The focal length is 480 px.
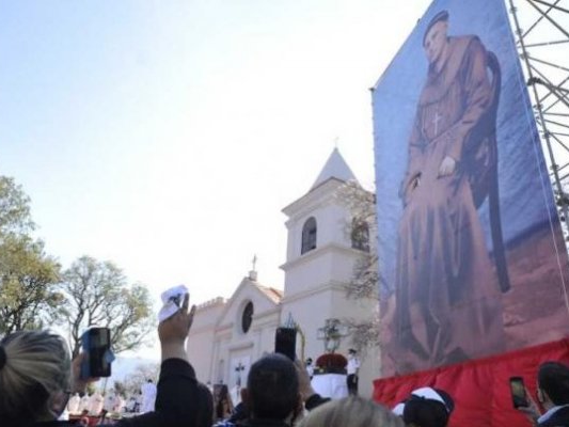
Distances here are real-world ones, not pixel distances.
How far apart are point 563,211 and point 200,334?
24.7 meters

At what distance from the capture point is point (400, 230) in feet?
30.0

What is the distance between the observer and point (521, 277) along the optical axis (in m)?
5.85

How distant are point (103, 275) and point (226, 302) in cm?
1082

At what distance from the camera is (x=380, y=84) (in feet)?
36.9

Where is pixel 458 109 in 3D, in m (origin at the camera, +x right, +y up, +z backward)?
(2.79, 1.67, -7.65)

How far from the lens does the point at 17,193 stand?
52.4 ft

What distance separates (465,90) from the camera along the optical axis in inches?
297

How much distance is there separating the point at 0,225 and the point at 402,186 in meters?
12.8

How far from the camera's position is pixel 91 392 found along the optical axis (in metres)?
25.3

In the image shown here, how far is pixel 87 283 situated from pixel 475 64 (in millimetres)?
30590

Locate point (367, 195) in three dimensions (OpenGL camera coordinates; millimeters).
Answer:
(2864, 604, -16447)

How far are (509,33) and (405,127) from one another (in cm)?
308

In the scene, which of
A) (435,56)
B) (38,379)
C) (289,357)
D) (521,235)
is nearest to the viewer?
(38,379)

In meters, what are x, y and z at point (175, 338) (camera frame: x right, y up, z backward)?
(-0.37, -0.42, -1.61)

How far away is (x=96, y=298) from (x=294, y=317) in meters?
17.4

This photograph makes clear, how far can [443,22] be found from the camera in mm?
8681

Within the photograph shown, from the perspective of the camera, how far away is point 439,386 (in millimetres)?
6628

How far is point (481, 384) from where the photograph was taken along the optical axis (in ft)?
19.5

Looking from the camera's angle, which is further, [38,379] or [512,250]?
[512,250]

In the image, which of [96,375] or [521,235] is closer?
[96,375]

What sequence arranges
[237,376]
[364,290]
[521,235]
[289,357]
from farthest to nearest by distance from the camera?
[237,376]
[364,290]
[521,235]
[289,357]

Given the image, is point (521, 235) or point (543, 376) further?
point (521, 235)
